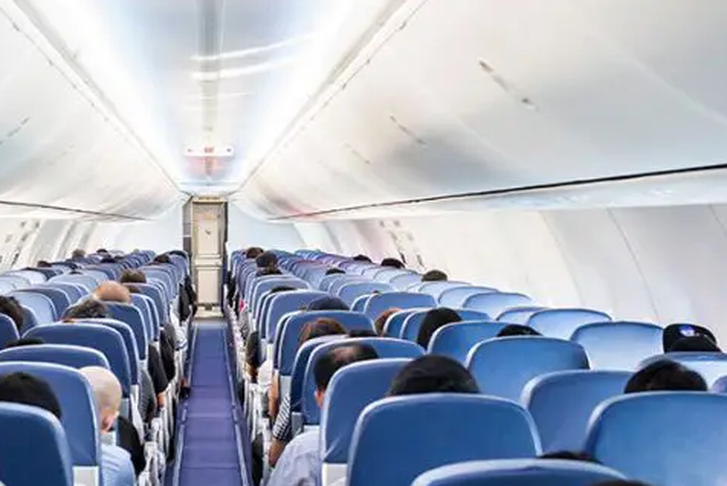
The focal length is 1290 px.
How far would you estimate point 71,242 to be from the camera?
3310 cm

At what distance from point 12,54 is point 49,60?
3.00 ft

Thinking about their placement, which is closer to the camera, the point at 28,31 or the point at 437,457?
the point at 437,457

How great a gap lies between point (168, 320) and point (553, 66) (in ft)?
31.0

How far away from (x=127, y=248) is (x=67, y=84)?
34.4m

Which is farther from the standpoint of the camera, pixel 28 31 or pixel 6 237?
pixel 6 237

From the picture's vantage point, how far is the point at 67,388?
17.3 feet

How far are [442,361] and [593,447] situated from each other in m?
0.69

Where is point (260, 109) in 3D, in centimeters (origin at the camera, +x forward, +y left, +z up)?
(1396, 112, 144)

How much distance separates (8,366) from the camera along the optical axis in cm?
546

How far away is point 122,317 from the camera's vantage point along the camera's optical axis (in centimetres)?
978

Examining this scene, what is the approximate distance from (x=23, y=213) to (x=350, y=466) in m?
13.8

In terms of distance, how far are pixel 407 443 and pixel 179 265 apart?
2383 centimetres

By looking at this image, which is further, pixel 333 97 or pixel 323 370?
pixel 333 97

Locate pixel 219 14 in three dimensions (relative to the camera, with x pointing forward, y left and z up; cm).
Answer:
(790, 88, 139)

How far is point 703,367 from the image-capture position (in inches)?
248

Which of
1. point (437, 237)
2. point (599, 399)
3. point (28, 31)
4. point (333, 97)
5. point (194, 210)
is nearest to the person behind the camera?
point (599, 399)

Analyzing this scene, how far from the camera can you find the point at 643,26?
466 cm

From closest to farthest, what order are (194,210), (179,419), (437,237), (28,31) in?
(28,31) < (179,419) < (437,237) < (194,210)

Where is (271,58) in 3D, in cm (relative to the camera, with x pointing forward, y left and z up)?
(1010, 73, 142)

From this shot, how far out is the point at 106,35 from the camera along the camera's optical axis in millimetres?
8946

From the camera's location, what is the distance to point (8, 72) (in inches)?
296

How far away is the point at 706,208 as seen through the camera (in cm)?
976
